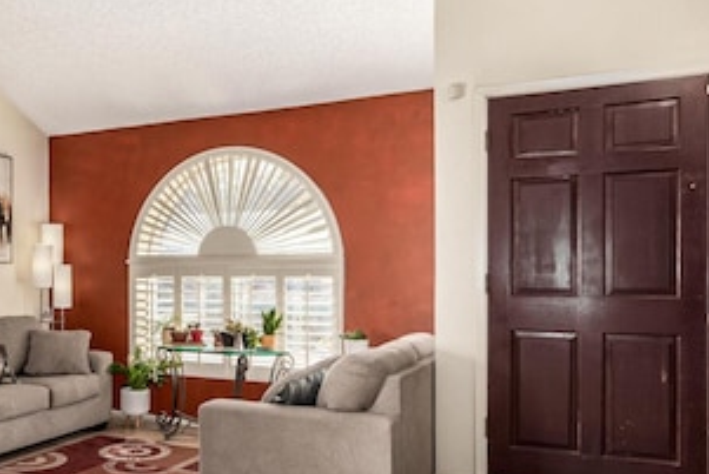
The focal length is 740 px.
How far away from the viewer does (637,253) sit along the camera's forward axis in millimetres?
3845

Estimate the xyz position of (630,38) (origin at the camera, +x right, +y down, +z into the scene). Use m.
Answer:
(1.25, -0.92, 3.90)

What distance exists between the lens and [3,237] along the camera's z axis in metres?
6.07

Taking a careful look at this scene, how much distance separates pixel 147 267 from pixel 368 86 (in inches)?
95.9

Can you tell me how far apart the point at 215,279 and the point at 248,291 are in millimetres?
329

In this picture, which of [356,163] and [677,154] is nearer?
[677,154]

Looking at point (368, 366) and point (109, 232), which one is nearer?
point (368, 366)

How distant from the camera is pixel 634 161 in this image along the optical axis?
3871 mm

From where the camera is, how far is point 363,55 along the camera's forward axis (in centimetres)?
552

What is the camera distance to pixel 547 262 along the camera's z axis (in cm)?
396

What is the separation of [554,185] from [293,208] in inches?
101

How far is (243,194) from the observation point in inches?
245

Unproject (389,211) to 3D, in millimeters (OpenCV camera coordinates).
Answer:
(233, -186, 5837)

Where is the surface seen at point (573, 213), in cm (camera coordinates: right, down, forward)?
(104, -10, 395)

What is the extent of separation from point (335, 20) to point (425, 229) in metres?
1.65

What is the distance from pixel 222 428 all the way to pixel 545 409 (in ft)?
5.35

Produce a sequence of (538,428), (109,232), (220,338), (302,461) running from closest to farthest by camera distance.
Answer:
1. (302,461)
2. (538,428)
3. (220,338)
4. (109,232)

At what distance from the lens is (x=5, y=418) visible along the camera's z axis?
4507mm

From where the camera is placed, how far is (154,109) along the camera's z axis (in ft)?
20.5

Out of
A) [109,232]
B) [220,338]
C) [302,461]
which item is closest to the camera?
[302,461]

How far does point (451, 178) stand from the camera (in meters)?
4.11

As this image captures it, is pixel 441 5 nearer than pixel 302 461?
No

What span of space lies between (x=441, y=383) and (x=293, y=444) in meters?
1.07
